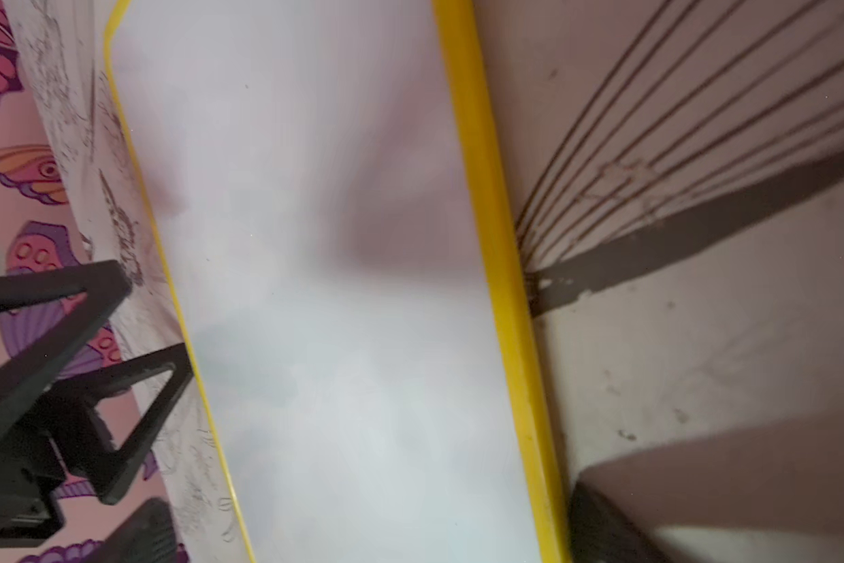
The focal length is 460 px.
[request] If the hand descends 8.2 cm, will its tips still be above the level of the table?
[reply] no
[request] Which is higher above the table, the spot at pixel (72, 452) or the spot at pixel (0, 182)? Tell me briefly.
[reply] The spot at pixel (72, 452) is higher.
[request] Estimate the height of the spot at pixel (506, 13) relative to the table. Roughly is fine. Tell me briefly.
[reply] It's 0 cm up.
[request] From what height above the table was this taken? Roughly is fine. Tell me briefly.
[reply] The camera is at 8 cm.
